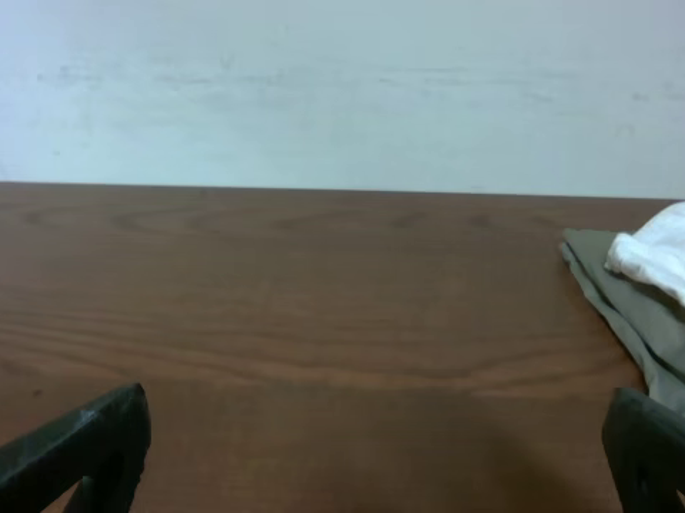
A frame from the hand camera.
### How far back from the lens is the spot at pixel (180, 485)? I need it in m. Number only.
0.268

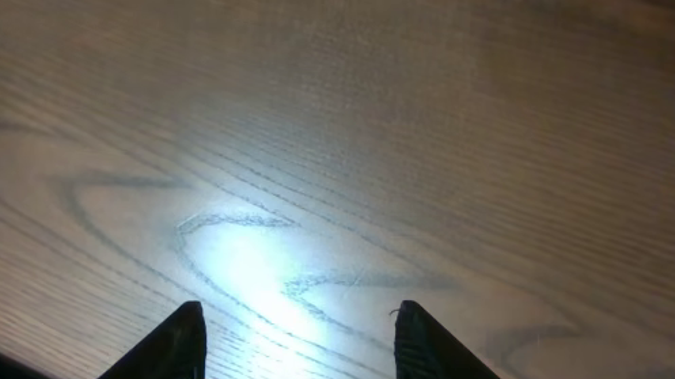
### How far back from the lens is the spot at pixel (611, 262)? I need it in m. Number only.
0.289

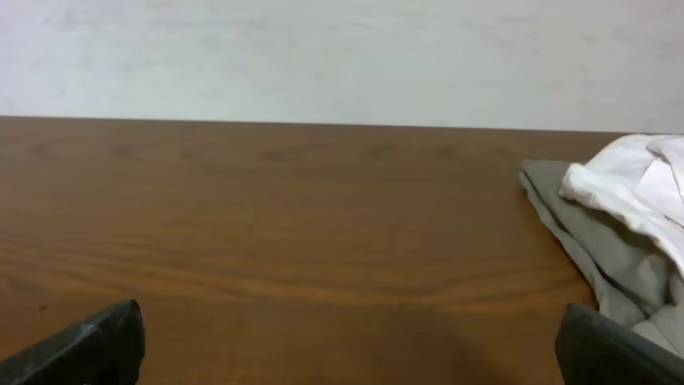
### How far back from the lens is the spot at pixel (628, 144)? I need it in m. Number only.
0.450

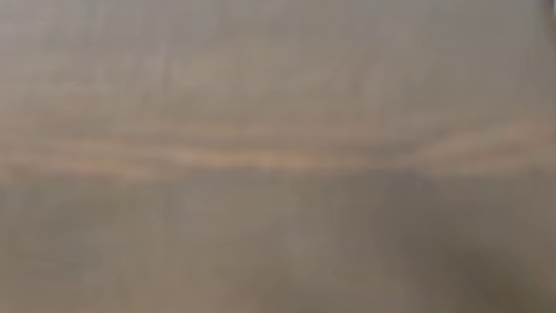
### How far back from the lens is the spot at pixel (405, 270)? I need it in m. Number only.
0.343

